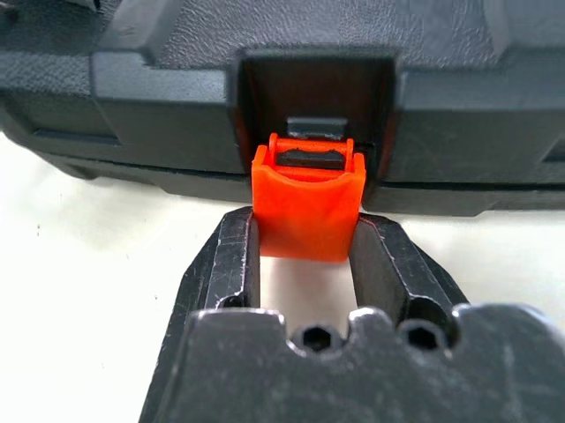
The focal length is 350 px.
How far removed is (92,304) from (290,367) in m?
0.098

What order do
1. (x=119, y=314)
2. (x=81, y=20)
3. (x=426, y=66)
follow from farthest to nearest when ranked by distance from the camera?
(x=119, y=314) → (x=81, y=20) → (x=426, y=66)

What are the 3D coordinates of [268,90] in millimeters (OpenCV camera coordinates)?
(-2, -31, 89)

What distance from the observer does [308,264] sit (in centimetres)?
12.0

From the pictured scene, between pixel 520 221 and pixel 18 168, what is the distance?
205mm

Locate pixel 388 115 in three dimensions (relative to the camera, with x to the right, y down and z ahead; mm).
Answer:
(26, -22, 81)

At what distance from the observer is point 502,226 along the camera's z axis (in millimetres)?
124

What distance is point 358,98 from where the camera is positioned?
8.7 centimetres

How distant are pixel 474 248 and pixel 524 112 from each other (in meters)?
0.061

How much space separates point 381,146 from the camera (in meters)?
0.088

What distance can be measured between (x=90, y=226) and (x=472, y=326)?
133mm

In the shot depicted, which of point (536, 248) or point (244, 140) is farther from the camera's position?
point (536, 248)

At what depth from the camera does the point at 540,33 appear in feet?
0.245

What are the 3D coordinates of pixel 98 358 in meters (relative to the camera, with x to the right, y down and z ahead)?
(-0.058, 0.048, 0.112)

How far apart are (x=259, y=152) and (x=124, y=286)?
7.2 centimetres

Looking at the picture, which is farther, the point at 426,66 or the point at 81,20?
the point at 81,20

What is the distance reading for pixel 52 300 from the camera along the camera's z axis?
122 mm

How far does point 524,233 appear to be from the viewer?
0.122 meters

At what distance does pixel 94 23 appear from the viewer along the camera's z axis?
0.095 m

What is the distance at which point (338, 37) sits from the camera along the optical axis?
82 millimetres

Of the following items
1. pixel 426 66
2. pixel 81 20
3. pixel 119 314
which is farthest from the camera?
pixel 119 314

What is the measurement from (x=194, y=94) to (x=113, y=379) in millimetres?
90
